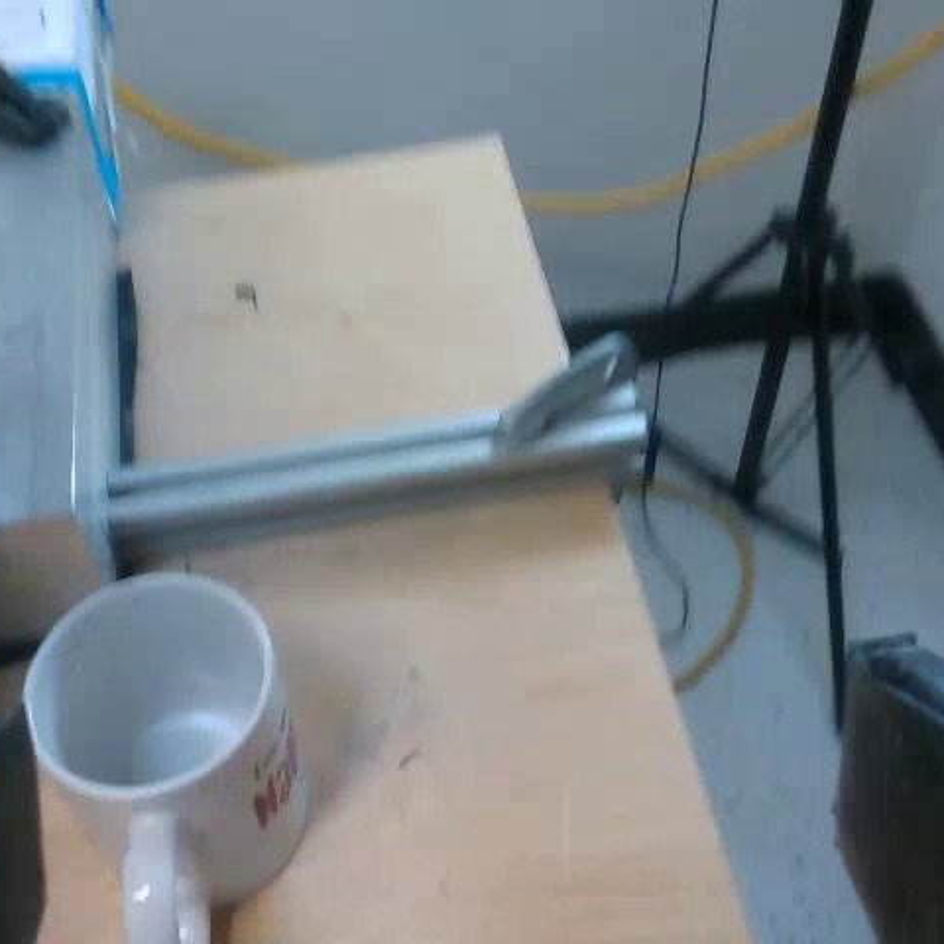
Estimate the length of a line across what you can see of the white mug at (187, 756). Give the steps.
Real span ≈ 7.9 cm
Edge pixels: (57, 788), (294, 730)
Span in the image = √((294 - 57)² + (788 - 730)²) = 244 px
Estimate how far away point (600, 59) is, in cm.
126.3
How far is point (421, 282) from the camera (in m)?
0.64
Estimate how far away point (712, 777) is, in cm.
120.5
